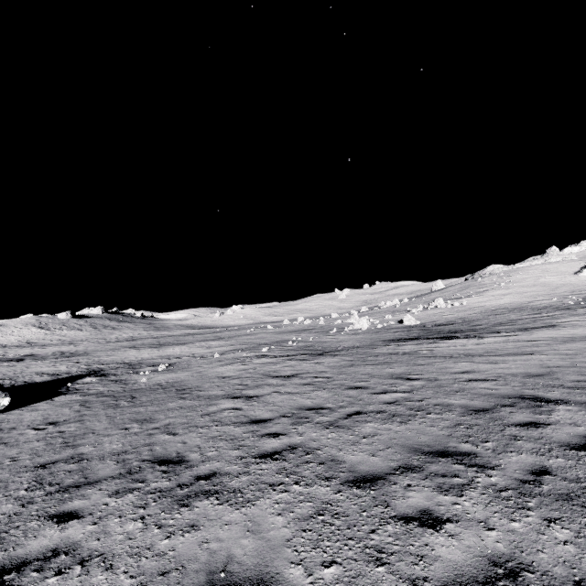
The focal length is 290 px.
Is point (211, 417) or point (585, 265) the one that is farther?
point (585, 265)

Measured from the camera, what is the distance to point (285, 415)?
8664mm

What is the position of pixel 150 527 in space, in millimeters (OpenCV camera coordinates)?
(-2172, 3582, 4469)

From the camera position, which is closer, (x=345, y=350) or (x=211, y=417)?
(x=211, y=417)

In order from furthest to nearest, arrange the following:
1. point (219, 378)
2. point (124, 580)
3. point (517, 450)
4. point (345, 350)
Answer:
1. point (345, 350)
2. point (219, 378)
3. point (517, 450)
4. point (124, 580)

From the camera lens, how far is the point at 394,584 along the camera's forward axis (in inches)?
123

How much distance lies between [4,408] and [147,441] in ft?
36.0

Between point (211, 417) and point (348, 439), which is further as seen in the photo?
point (211, 417)

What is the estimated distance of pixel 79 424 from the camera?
10547 mm

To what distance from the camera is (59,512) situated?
5180 mm

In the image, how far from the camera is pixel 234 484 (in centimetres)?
534

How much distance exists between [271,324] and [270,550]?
6010 centimetres

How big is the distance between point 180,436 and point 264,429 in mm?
2353

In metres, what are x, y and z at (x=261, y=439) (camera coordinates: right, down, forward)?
(-0.77, 3.58, 7.14)

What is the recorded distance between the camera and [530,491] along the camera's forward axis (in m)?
4.28

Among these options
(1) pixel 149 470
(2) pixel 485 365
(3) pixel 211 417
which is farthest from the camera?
(2) pixel 485 365

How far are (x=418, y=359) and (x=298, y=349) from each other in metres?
10.5

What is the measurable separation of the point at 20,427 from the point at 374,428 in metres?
13.2

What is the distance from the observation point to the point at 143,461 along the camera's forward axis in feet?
22.2

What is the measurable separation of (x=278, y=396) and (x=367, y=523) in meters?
6.86

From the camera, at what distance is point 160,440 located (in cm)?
790

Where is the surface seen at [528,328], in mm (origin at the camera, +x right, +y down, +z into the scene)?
(16898, 2527, 21000)

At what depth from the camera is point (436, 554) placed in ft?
11.2
